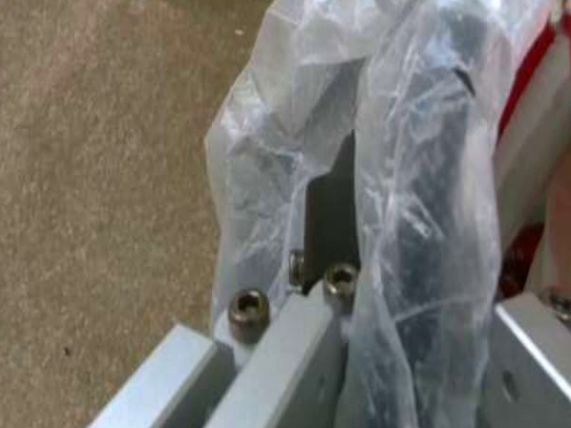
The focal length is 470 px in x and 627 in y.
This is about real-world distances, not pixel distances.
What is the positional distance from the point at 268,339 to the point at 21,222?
0.339m

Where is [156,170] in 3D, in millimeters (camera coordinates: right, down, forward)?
(-108, -28, 405)

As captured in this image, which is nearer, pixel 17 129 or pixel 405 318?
pixel 405 318

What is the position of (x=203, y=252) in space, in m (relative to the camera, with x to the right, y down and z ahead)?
(-0.067, 0.023, 0.400)

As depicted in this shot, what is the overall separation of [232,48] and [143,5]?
3.44 inches

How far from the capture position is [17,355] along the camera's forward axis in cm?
34.1

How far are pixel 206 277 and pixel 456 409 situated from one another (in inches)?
12.47

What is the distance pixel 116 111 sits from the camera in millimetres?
408

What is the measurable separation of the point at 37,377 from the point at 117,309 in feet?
0.197

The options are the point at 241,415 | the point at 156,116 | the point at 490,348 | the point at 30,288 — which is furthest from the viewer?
the point at 156,116

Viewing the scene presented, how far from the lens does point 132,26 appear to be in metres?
0.436

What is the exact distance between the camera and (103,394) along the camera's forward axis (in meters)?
0.351

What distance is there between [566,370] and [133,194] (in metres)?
0.365

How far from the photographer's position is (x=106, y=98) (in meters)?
0.409

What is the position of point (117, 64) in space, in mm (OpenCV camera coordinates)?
(-147, -100, 420)

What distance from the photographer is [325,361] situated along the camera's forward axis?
9.0cm

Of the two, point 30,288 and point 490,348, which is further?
point 30,288

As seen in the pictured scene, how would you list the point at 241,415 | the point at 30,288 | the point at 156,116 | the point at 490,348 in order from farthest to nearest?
the point at 156,116, the point at 30,288, the point at 490,348, the point at 241,415

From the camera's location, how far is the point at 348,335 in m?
0.100

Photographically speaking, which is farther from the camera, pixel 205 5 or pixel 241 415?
pixel 205 5

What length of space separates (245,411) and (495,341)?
50mm

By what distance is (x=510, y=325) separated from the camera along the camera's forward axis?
0.274 ft

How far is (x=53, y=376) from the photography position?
345mm
